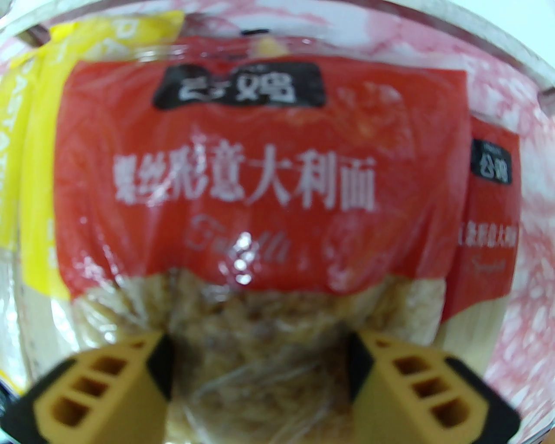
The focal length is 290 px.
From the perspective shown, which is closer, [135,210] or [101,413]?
[101,413]

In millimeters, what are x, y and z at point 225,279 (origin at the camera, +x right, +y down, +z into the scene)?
(-9, 18, 74)

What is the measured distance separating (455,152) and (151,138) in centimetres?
10.2

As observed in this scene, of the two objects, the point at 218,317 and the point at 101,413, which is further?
the point at 218,317

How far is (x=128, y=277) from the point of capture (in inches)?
2.93

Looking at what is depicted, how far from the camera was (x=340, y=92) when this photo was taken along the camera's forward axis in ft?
0.266

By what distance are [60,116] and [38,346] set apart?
13.4cm

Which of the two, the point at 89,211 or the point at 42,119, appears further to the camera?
the point at 42,119

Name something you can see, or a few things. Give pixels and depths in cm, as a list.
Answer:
- red bag (259, 172): 7.5 cm

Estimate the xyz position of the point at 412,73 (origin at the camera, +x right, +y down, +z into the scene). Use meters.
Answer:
(0.057, -0.051, 0.086)

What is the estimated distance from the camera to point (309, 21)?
15.0 cm

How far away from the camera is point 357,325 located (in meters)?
0.077

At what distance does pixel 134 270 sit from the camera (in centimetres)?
7.4

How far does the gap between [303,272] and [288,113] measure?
43mm

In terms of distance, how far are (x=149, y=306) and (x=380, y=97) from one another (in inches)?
3.76

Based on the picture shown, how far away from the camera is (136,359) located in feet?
0.216

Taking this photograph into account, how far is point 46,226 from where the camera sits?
10.7 centimetres

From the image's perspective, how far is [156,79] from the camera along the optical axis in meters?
0.080
